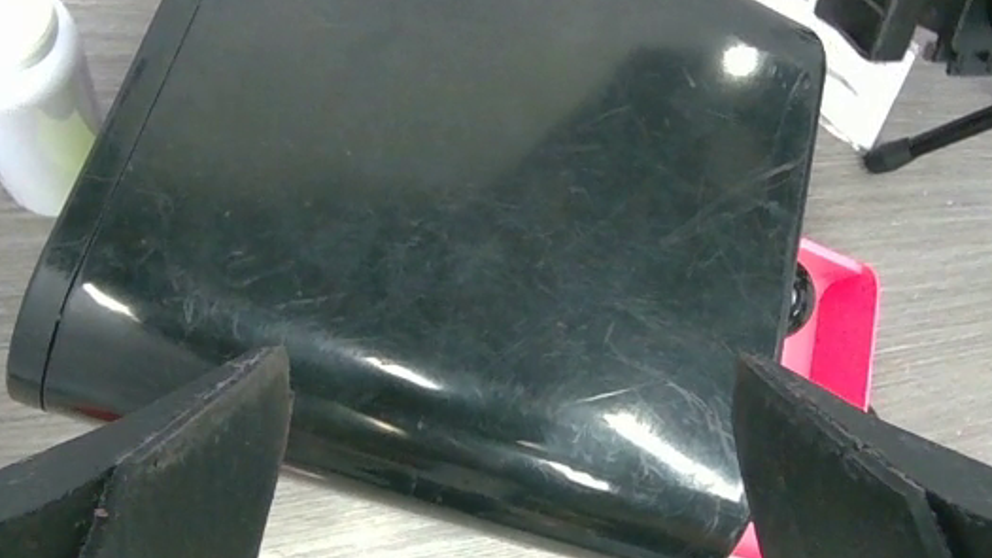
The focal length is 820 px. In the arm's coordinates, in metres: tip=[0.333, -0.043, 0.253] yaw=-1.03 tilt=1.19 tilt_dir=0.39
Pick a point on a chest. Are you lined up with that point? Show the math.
Chest: at (458, 171)
Where the gripper would land if it went straight down: (439, 399)
Error right in the image ≈ 0.004 m
Error up in the image ≈ 0.058 m
Image right, in the arm's axes = (cos(yaw), sin(yaw)) = (cos(-1.03), sin(-1.03)) = (0.515, -0.857)
Image up, in the arm's axes = (-sin(yaw), cos(yaw)) = (0.857, 0.515)
Move = error right × image right + error up × image up = 0.004 × (0.515, -0.857) + 0.058 × (0.857, 0.515) = (0.052, 0.026) m
Goal = tip + move = (0.333, -0.043) + (0.052, 0.026) = (0.385, -0.017) m
Distance to move = √(0.052² + 0.026²) = 0.058 m
Lined up (within 0.02 m)? 0.058 ≥ 0.02, so no
